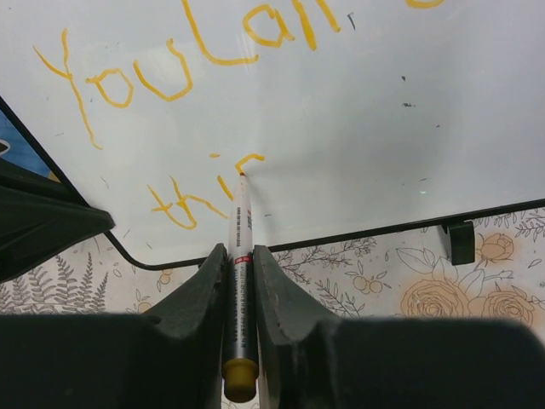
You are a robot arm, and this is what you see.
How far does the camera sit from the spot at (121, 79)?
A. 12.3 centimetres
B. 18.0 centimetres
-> B
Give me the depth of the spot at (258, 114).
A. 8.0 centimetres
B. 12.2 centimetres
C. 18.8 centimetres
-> C
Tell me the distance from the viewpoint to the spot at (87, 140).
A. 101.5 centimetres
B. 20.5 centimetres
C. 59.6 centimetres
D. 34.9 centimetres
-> B
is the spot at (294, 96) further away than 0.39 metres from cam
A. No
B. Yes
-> A
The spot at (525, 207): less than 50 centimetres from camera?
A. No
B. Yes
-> B
